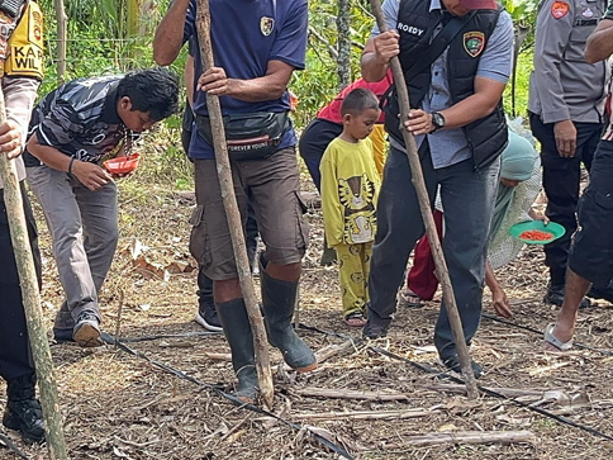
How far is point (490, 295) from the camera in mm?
7828

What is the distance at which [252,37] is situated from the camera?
212 inches

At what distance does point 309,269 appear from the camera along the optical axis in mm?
8801

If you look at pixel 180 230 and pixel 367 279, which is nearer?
pixel 367 279

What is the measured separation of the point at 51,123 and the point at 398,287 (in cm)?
182

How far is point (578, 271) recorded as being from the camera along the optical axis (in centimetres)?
630

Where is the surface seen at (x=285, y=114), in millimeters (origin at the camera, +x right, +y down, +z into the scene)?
(-86, -470, 5456)

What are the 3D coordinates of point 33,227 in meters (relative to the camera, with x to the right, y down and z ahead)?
(-1.20, -0.01, 5.79)

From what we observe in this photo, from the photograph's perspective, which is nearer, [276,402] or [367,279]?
[276,402]

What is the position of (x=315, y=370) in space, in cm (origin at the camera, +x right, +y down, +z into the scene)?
(4, 62, 601)

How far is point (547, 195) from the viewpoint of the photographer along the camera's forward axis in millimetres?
7930

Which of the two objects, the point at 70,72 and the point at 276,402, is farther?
the point at 70,72

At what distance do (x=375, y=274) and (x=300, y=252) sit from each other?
91 cm

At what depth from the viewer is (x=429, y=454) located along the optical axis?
5.05m

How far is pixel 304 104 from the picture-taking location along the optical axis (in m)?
12.1

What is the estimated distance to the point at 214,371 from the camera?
6128mm

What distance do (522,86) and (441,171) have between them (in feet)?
35.7

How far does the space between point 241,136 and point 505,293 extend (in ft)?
10.1

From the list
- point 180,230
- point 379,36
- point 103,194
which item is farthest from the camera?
point 180,230

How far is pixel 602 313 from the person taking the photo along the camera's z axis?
742 centimetres

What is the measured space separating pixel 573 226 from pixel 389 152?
7.20 ft

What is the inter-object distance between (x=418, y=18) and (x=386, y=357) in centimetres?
157

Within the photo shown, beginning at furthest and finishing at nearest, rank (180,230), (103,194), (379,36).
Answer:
(180,230)
(103,194)
(379,36)
